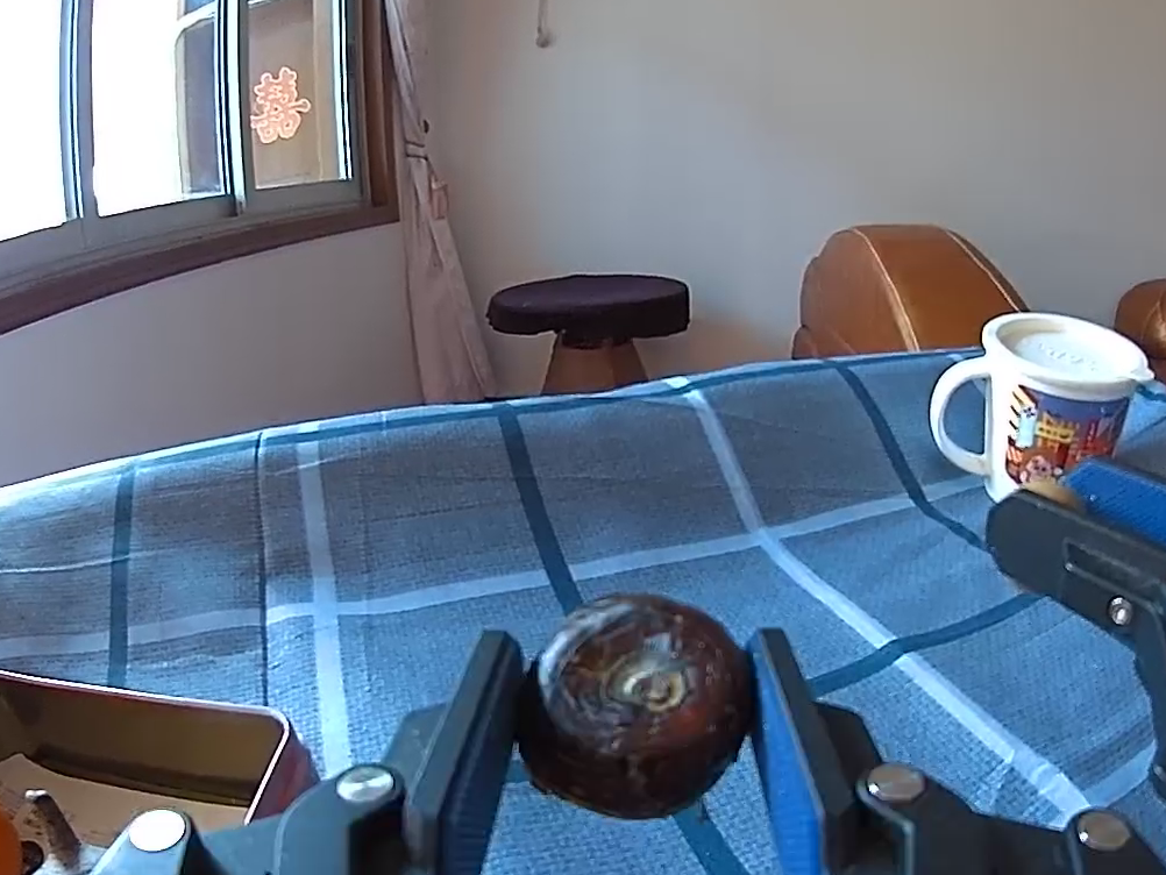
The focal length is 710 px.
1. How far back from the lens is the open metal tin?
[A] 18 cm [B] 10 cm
A
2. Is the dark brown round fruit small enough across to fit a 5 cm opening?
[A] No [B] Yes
B
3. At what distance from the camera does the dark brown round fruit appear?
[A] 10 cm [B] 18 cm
A
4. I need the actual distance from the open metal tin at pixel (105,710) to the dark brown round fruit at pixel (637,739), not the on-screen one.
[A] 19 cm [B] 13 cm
A
